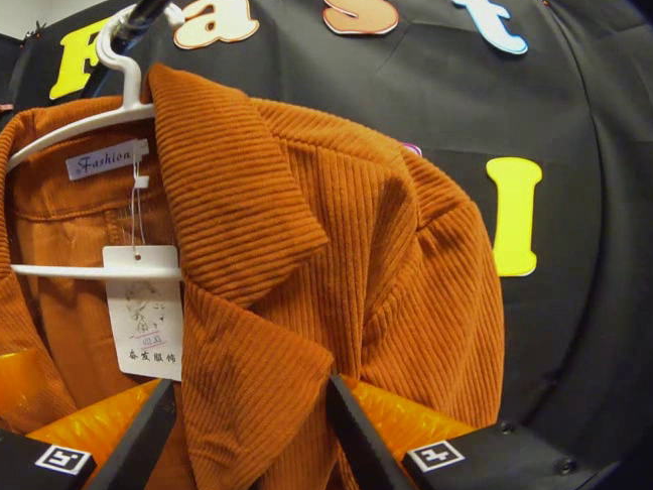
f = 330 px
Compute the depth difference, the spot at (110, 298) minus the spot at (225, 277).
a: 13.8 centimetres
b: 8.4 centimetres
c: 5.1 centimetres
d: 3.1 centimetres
d
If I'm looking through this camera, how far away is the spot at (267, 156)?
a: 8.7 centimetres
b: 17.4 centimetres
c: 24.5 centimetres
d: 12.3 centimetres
d
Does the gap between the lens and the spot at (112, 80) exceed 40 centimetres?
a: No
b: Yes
b
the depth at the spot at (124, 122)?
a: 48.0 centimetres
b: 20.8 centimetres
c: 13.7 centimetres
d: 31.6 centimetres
c
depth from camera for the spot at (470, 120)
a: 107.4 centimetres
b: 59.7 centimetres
b
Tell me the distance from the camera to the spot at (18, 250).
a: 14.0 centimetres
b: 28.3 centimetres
a
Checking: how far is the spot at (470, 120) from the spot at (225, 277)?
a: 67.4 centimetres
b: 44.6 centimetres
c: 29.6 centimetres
a
